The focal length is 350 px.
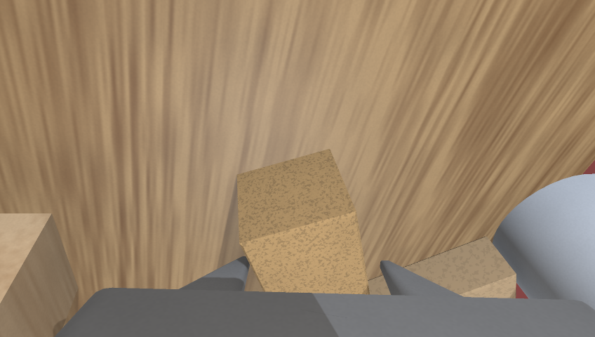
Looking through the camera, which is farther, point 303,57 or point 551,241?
point 551,241

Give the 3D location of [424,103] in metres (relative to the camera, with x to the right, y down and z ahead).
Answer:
(0.046, -0.024, 0.127)

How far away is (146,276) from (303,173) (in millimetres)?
92

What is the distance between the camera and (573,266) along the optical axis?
0.142 meters

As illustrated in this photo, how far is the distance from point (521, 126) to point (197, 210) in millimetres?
135

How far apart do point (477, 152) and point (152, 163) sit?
0.128 metres

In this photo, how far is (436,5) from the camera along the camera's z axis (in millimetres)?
107

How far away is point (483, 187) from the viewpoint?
0.522 ft

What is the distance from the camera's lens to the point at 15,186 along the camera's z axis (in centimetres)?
12.0

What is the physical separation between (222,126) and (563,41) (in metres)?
0.122

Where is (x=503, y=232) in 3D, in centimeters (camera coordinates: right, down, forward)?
(10.4, 3.2, 17.5)

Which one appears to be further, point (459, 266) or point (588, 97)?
point (459, 266)

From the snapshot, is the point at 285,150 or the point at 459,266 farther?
the point at 459,266

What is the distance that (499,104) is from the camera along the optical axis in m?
0.133

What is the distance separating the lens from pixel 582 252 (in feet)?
0.465

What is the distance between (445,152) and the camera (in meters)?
0.143

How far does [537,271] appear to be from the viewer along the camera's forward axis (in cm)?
15.6
